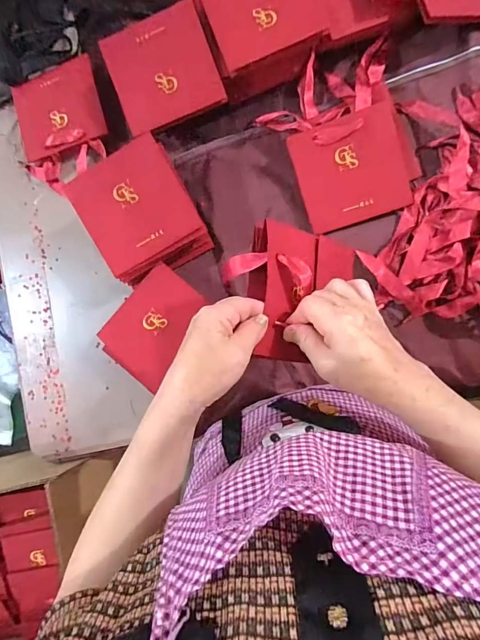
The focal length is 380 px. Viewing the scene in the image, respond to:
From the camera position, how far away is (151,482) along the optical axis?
0.322m

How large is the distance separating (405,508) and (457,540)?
0.103 ft

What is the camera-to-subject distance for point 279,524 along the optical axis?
23.9cm

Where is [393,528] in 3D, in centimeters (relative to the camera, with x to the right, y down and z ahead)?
(9.0, 12.3, 22.4)

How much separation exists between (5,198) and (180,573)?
63.6cm

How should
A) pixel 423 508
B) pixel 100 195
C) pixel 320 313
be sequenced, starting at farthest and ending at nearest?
1. pixel 100 195
2. pixel 320 313
3. pixel 423 508

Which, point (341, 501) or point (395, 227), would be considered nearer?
point (341, 501)

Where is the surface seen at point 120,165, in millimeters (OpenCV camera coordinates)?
(-158, -205, 502)

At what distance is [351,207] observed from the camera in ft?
1.750

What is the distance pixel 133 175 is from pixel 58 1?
0.403m

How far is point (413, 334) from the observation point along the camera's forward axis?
530 millimetres

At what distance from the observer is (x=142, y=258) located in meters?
0.516

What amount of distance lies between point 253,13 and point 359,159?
237mm

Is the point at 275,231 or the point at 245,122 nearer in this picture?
the point at 275,231

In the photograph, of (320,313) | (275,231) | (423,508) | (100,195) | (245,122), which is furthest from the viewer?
(245,122)

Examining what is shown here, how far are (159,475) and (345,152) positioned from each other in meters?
0.464

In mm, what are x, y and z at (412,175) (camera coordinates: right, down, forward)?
(237, -199, 524)

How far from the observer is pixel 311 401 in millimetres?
432

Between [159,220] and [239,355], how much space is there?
27.6 centimetres

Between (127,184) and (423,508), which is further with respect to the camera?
(127,184)

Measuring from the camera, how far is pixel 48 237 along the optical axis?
616mm

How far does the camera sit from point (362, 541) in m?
0.215

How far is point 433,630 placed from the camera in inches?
6.91
